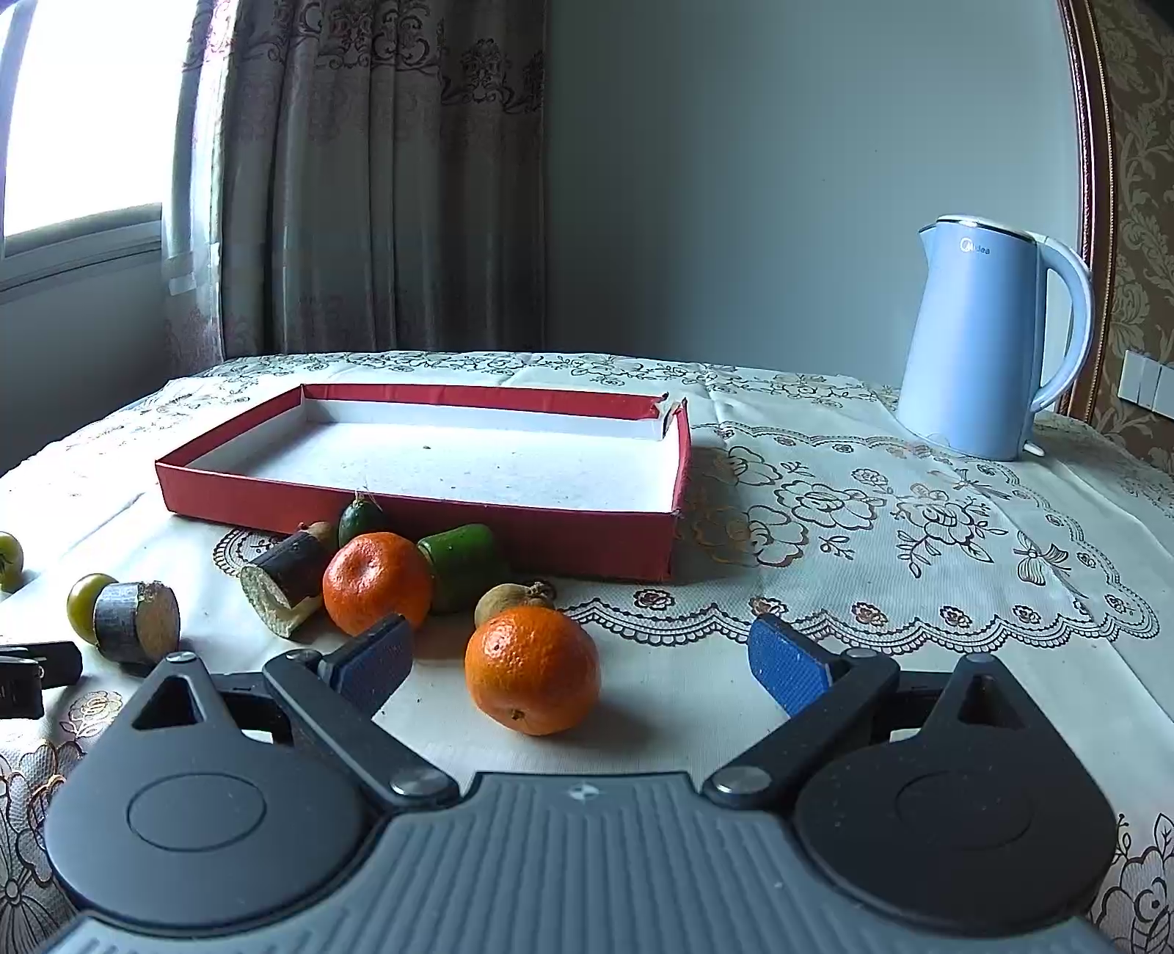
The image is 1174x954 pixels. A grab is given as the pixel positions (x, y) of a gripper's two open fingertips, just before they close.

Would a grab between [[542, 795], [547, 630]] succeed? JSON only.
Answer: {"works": true}

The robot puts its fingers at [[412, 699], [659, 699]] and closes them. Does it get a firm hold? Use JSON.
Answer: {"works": true}

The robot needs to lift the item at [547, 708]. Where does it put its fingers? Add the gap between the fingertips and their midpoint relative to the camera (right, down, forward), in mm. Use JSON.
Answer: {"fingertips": [[421, 704], [645, 687]], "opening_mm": 75, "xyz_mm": [-15, 69, 171]}

